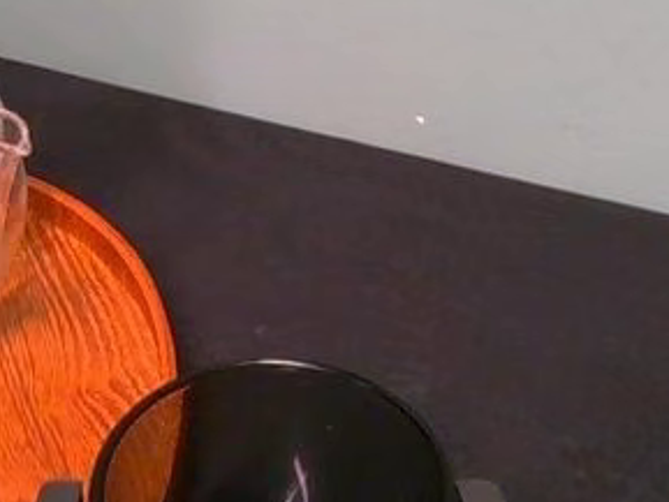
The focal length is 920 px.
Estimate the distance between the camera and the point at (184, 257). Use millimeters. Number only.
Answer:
327
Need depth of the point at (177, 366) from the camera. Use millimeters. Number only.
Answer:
250
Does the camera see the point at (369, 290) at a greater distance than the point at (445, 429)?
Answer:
Yes
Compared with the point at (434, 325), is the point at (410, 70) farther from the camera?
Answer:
Yes
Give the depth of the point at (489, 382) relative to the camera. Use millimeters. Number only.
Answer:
270
